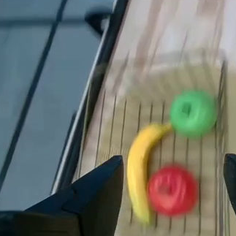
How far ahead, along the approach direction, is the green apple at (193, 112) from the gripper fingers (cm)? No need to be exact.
In the gripper's forward direction, the gap from the tips to the green apple at (193, 112) measures 26 cm.
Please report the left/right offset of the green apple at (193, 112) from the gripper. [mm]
Centering the tool tip on the green apple at (193, 112) calls for a sideways translation of 55 mm to the right.
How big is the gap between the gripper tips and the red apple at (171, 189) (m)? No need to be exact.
The gap between the jaw tips and the red apple at (171, 189) is about 0.26 m.
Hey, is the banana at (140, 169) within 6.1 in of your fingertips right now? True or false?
false
